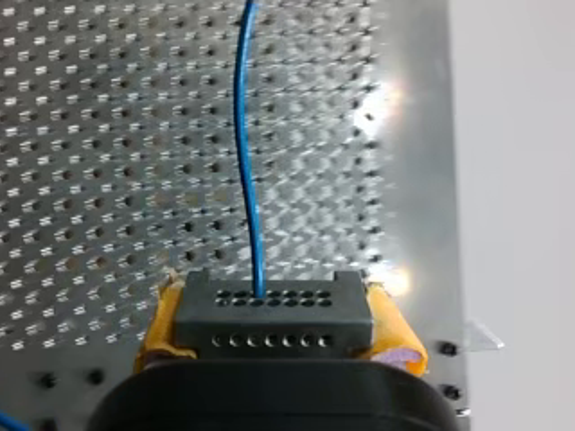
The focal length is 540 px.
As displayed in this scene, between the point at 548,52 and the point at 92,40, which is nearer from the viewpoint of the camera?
the point at 92,40

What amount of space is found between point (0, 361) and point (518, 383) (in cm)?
36.3

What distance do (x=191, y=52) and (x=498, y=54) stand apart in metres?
0.224

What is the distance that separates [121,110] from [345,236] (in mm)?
176

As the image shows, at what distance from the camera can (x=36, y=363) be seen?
0.347m

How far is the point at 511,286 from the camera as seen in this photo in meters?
0.408

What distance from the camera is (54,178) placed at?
357 mm

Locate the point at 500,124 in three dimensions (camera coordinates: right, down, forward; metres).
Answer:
(0.157, -0.067, 0.409)

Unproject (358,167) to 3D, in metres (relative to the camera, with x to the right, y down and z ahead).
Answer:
(0.050, -0.033, 0.383)

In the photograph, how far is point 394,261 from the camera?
1.253 feet

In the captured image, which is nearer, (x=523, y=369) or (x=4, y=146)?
(x=4, y=146)

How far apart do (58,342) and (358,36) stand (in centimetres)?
29.3

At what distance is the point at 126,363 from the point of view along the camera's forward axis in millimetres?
355

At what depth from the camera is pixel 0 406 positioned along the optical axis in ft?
1.126

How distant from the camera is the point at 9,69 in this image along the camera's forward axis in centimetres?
35.7

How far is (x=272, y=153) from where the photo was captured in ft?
1.232

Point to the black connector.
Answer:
[268,300]
